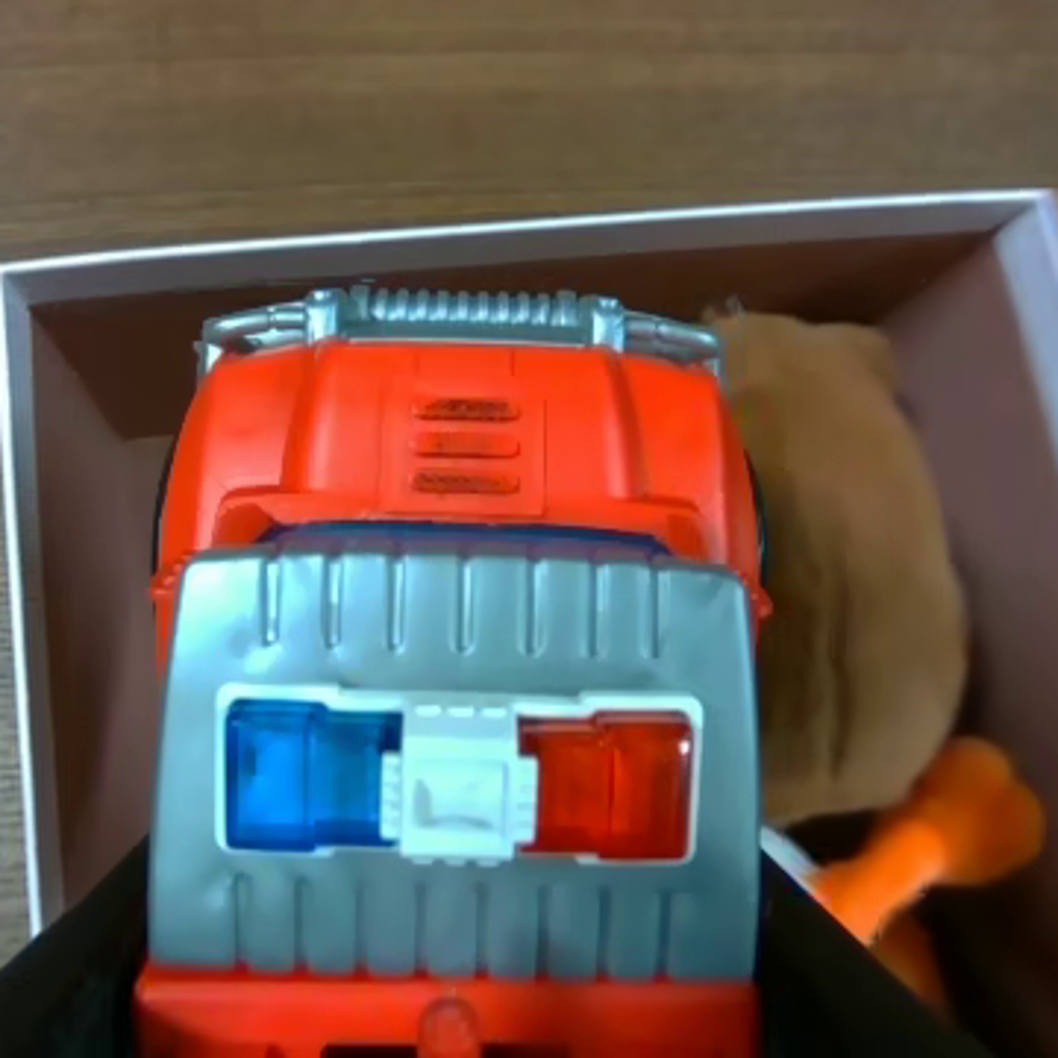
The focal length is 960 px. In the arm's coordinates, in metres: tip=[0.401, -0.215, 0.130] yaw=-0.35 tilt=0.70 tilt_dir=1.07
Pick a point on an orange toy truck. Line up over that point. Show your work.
Orange toy truck: pixel (456, 530)
Spot straight below the gripper: (450, 869)
Gap right in the picture ≈ -0.003 m
Gap up in the picture ≈ 0.029 m
Picture right, in the arm's axes = (cos(yaw), sin(yaw)) = (cos(-0.35), sin(-0.35)) = (0.939, -0.343)
Picture up, in the arm's axes = (-sin(yaw), cos(yaw)) = (0.343, 0.939)
Move = gap right × picture right + gap up × picture up = -0.003 × (0.939, -0.343) + 0.029 × (0.343, 0.939) = (0.007, 0.028) m
Target = tip + move = (0.401, -0.215) + (0.007, 0.028) = (0.408, -0.187) m
Distance to move = √(0.007² + 0.028²) = 0.029 m
Lined up already (within 0.02 m)? 0.029 ≥ 0.02, so no
